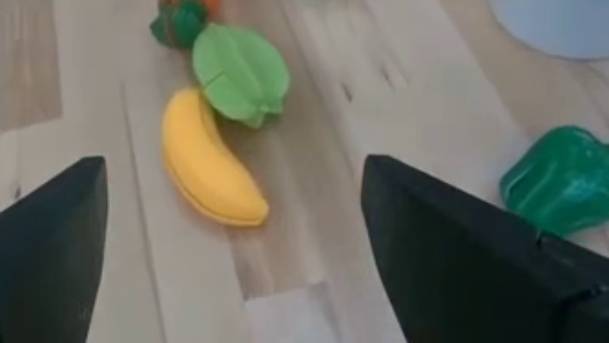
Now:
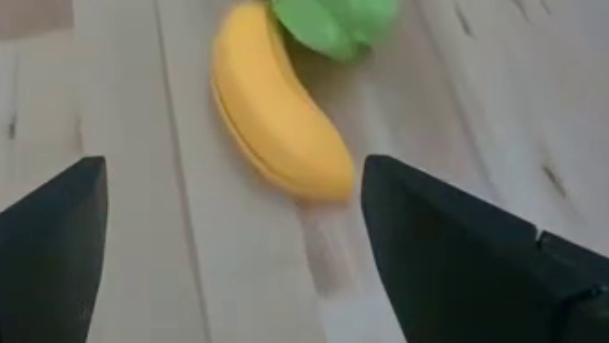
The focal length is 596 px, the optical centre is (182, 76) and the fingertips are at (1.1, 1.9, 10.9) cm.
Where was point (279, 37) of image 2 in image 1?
[209, 112]
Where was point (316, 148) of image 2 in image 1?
[238, 190]
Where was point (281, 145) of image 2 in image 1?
[213, 190]
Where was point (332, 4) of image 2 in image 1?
[244, 86]
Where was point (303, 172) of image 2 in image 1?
[230, 208]
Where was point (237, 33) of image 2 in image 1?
[177, 111]
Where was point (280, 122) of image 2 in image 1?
[211, 173]
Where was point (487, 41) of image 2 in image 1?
[363, 104]
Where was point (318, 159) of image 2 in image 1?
[240, 198]
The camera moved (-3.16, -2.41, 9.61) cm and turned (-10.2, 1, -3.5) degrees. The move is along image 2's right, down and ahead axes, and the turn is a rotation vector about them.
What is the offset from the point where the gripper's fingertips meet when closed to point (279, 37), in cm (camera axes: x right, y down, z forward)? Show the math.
In image 1: (209, 112)
Lens distortion: small
Without the rotation = (209, 112) rotated by (10.2, -1, 3.5) degrees = (200, 7)
Parallax in x = 200 - 279 = -79 px
Pixels from centre = 200 - 182 = 18 px
Depth = (focal length * move right - pixels from centre * move ahead) / parallax = (596 * (-3.16) - 18 * 9.61) / (-79) = (-1883.36 - 172.98) / (-79) = -2056.34 / (-79) = 26.0 cm
Right of the camera = (x - centre x) * depth / focal length = (279 - 182) * 26.0 / 596 = 4.2 cm
Down from the camera = (y - centre y) * depth / focal length = (37 - 76) * 26.0 / 596 = -1.7 cm
Offset = (right, down, depth) - fingertips = (4.2, -1.7, 26.0) - (1.1, 1.9, 10.9) = (3.1, -3.6, 15.1) cm
Would the fingertips close on that exact spot? no
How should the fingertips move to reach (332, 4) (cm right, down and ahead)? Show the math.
In image 1: (244, 86)
Lens distortion: small
Without the rotation = (244, 86) rotated by (10.2, -1, 3.5) degrees = (237, -17)
Parallax in x = 237 - 332 = -95 px
Pixels from centre = 237 - 182 = 55 px
Depth = (focal length * move right - pixels from centre * move ahead) / parallax = (596 * (-3.16) - 55 * 9.61) / (-95) = (-1883.36 - 528.55) / (-95) = -2411.91 / (-95) = 25.4 cm
Right of the camera = (x - centre x) * depth / focal length = (332 - 182) * 25.4 / 596 = 6.4 cm
Down from the camera = (y - centre y) * depth / focal length = (4 - 76) * 25.4 / 596 = -3.1 cm
Offset = (right, down, depth) - fingertips = (6.4, -3.1, 25.4) - (1.1, 1.9, 10.9) = (5.3, -5.0, 14.5) cm
Would the fingertips close on that exact spot? no
